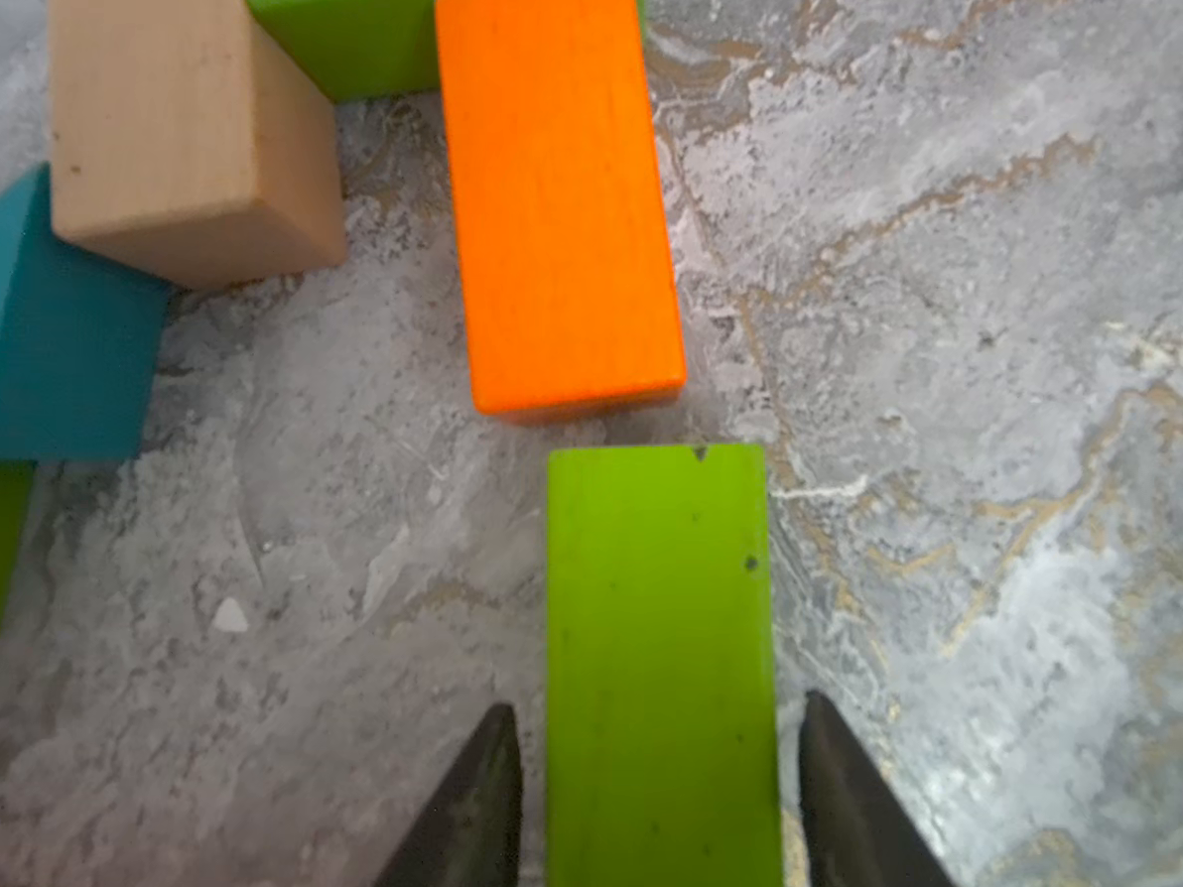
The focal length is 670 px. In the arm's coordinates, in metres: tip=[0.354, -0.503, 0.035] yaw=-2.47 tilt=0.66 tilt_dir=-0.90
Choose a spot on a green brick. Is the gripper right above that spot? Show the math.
Green brick: pixel (657, 644)
Where the gripper would land: (659, 724)
Gap right in the picture ≈ 0.000 m
Gap up in the picture ≈ 0.013 m
Picture right, in the arm's axes = (cos(yaw), sin(yaw)) = (cos(-2.47), sin(-2.47)) = (-0.783, -0.622)
Picture up, in the arm's axes = (-sin(yaw), cos(yaw)) = (0.622, -0.783)
Move = gap right × picture right + gap up × picture up = 0.000 × (-0.783, -0.622) + 0.013 × (0.622, -0.783) = (0.008, -0.010) m
New position = tip + move = (0.354, -0.503) + (0.008, -0.010) = (0.362, -0.513) m
Length of the move = √(0.008² + (-0.010)²) = 0.013 m
Lined up (within 0.02 m)? 0.013 < 0.02, so yes
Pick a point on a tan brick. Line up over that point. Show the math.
Tan brick: pixel (156, 47)
Where the gripper would land: (659, 724)
Gap right in the picture ≈ -0.072 m
Gap up in the picture ≈ 0.089 m
Picture right, in the arm's axes = (cos(yaw), sin(yaw)) = (cos(-2.47), sin(-2.47)) = (-0.783, -0.622)
Picture up, in the arm's axes = (-sin(yaw), cos(yaw)) = (0.622, -0.783)
Move = gap right × picture right + gap up × picture up = -0.072 × (-0.783, -0.622) + 0.089 × (0.622, -0.783) = (0.112, -0.025) m
New position = tip + move = (0.354, -0.503) + (0.112, -0.025) = (0.466, -0.528) m
Length of the move = √(0.112² + (-0.025)²) = 0.115 m
Lined up to begin with (within 0.02 m)? 0.115 ≥ 0.02, so no
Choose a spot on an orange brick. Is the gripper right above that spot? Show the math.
Orange brick: pixel (558, 192)
Where the gripper would land: (659, 724)
Gap right in the picture ≈ -0.014 m
Gap up in the picture ≈ 0.070 m
Picture right, in the arm's axes = (cos(yaw), sin(yaw)) = (cos(-2.47), sin(-2.47)) = (-0.783, -0.622)
Picture up, in the arm's axes = (-sin(yaw), cos(yaw)) = (0.622, -0.783)
Move = gap right × picture right + gap up × picture up = -0.014 × (-0.783, -0.622) + 0.070 × (0.622, -0.783) = (0.055, -0.046) m
New position = tip + move = (0.354, -0.503) + (0.055, -0.046) = (0.409, -0.549) m
Length of the move = √(0.055² + (-0.046)²) = 0.072 m
Lined up (within 0.02 m)? 0.072 ≥ 0.02, so no
